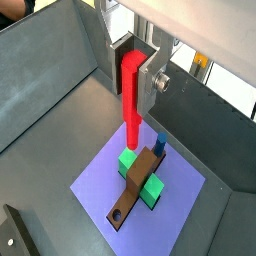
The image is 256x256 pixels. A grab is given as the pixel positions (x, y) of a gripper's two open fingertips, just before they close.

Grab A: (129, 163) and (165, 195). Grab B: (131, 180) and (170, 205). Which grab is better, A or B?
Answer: A

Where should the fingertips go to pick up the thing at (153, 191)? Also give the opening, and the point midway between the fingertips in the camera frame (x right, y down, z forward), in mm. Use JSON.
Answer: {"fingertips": [[121, 175], [141, 199]], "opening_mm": 53, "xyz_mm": [12, 89, 313]}

